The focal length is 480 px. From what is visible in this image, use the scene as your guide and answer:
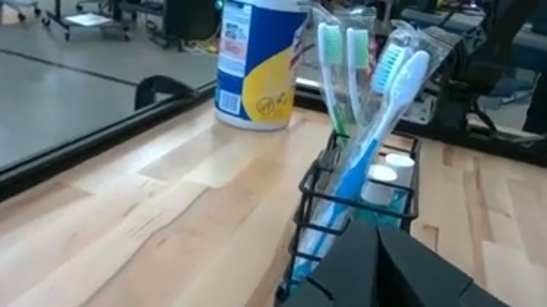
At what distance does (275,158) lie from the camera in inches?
24.80

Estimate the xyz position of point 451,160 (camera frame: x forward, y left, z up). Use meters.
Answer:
(0.709, -0.277, -0.010)

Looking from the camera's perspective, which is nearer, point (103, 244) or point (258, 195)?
point (103, 244)

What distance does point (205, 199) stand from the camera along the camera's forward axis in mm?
513

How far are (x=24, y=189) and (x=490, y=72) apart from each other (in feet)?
2.07

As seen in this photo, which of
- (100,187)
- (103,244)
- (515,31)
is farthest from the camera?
(515,31)

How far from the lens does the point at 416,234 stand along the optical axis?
1.629ft

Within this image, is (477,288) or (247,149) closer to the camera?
(477,288)

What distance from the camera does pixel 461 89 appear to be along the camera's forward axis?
75.0cm

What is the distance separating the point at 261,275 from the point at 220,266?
0.04 meters

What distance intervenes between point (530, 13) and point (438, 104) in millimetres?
217

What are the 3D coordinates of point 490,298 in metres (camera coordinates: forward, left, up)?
(0.064, -0.031, -0.021)

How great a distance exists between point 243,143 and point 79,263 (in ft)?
1.00

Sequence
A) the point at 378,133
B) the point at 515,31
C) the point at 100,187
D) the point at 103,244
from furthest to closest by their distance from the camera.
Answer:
the point at 515,31, the point at 100,187, the point at 103,244, the point at 378,133

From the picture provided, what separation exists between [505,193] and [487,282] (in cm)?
23.1

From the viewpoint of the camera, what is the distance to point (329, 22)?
1.184 feet

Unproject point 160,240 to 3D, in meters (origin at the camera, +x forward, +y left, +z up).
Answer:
(0.439, 0.100, -0.078)

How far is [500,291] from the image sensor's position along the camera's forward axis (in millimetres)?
421

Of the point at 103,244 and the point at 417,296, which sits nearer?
the point at 417,296

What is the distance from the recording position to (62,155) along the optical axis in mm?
528

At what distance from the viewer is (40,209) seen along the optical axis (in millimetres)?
462

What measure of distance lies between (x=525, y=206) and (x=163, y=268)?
0.46 metres

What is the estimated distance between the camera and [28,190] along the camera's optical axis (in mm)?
488
